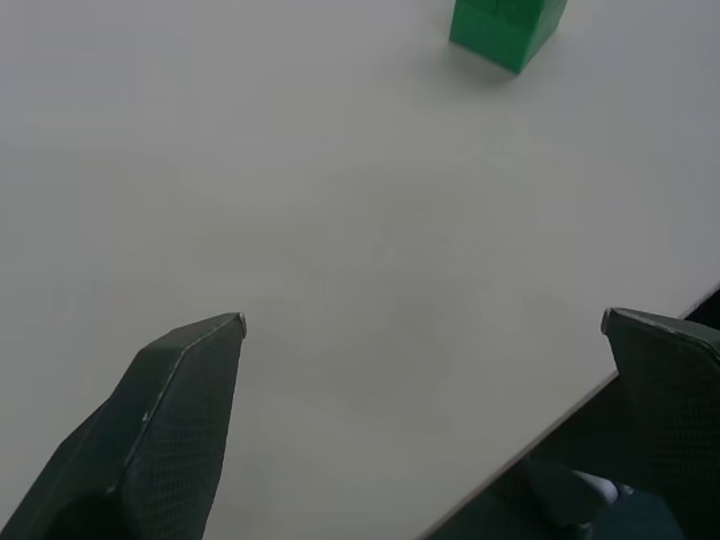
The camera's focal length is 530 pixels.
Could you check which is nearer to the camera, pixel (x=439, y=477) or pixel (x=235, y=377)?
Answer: Pixel (x=235, y=377)
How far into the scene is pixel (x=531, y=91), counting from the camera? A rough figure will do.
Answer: 171 millimeters
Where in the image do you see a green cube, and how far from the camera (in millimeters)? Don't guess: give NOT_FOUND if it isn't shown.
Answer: (x=514, y=4), 163 millimeters
